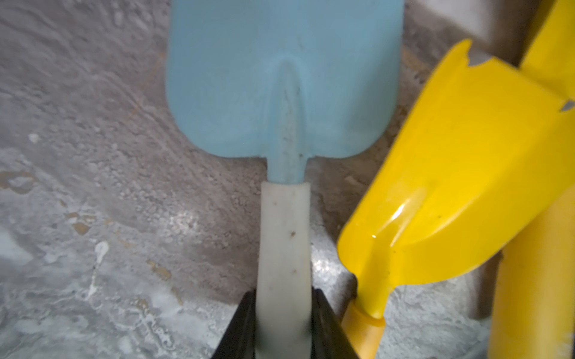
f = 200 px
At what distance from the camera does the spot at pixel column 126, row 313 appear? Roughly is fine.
9 centimetres.
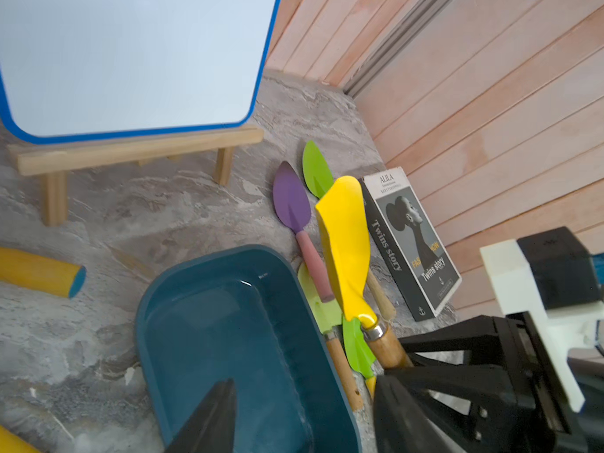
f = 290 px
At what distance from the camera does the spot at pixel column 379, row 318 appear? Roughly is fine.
22 centimetres.
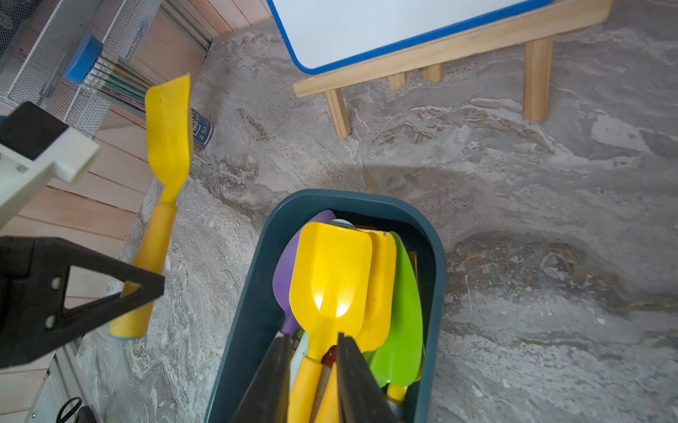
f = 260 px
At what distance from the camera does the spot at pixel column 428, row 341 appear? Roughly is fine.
16 centimetres.
